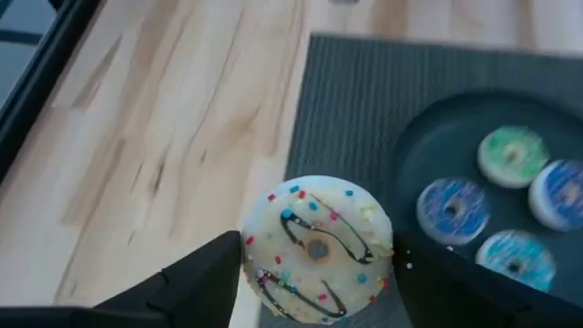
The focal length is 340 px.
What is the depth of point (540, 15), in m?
0.351
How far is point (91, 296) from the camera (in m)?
0.262
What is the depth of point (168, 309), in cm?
5.9
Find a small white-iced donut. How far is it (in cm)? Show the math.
Position in the image: (317, 227)
Edge pixels: (314, 175), (321, 323)
Size in pixels = sqrt((321 - 314)**2 + (323 - 175)**2) = 148 px
Real size ~ 4.6 cm
Depth = focal length * real size / size in pixels = 340 * 4.6 / 148 = 10.6 cm
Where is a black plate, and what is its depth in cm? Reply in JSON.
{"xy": [443, 135], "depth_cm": 28.6}
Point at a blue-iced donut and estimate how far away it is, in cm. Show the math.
Position in the image: (452, 204)
Edge pixels: (417, 211), (488, 211)
Size in pixels = 488 - 417 = 71 px
Real size ~ 5.2 cm
Depth = focal length * real size / size in pixels = 340 * 5.2 / 71 = 24.9 cm
